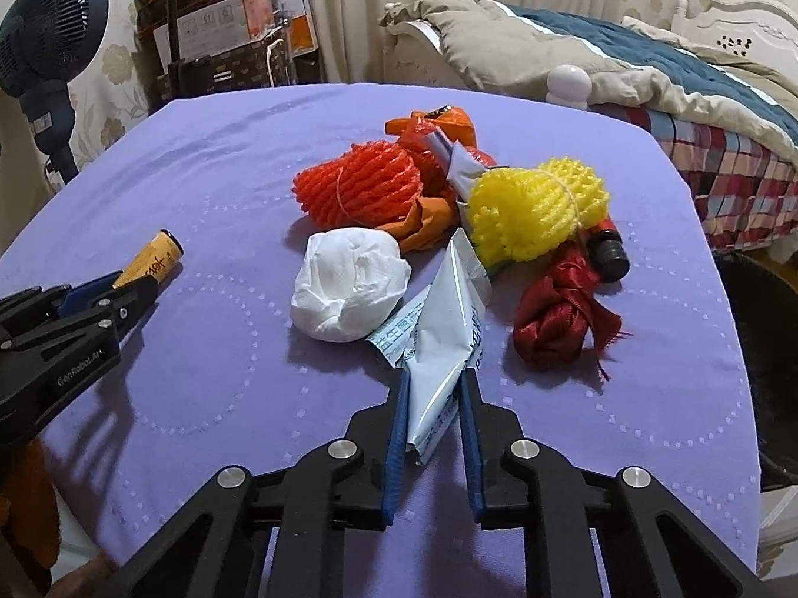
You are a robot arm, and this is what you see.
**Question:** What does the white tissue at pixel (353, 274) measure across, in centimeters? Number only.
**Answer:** 4.5

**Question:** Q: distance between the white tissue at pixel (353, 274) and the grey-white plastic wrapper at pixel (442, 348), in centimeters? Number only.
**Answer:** 5.0

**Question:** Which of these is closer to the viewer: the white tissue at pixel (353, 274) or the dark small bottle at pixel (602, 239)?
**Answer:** white tissue

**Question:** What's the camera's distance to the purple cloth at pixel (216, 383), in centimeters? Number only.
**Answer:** 14.4

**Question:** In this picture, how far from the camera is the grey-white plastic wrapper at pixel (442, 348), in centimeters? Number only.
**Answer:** 12.3

